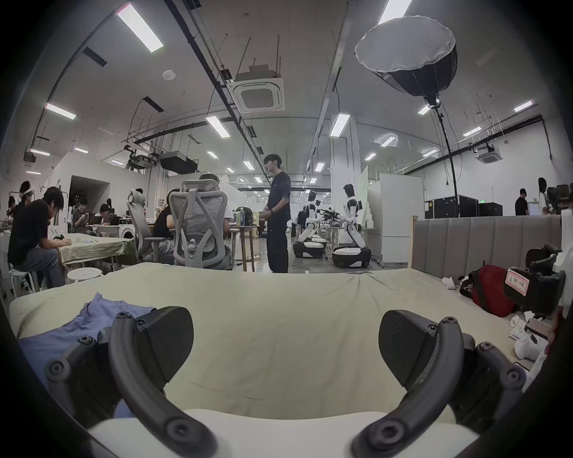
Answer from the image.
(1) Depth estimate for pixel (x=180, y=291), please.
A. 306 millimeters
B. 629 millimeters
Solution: B
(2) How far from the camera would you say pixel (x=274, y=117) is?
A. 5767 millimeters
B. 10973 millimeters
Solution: A
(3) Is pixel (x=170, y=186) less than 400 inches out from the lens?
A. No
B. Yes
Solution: B
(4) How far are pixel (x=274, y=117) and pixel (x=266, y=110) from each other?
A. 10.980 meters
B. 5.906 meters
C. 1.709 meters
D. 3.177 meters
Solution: D
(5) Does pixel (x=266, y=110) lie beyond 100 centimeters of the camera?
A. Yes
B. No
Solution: A
